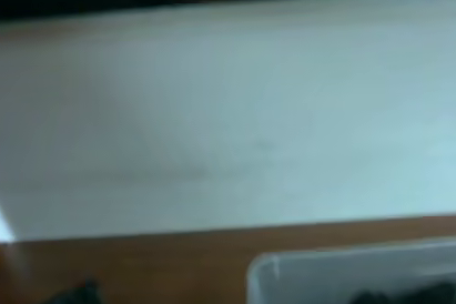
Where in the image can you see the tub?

[260, 291]

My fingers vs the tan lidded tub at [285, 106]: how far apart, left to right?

Not visible

